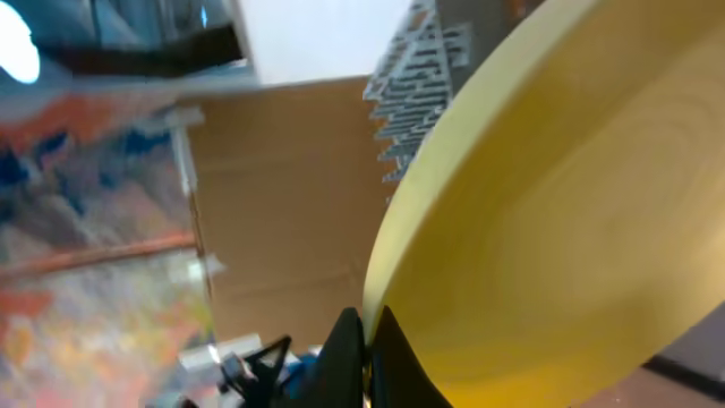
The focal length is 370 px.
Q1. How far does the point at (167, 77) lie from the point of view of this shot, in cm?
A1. I'd say 105.4 cm.

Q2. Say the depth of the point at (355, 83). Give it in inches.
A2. It's about 47.3 in away.

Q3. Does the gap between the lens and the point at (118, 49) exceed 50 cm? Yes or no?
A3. yes

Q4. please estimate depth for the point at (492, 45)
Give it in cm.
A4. About 47.7 cm from the camera.

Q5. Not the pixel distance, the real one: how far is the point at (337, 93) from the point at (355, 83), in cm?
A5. ~7.1 cm

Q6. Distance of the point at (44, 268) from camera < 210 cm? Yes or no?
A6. yes

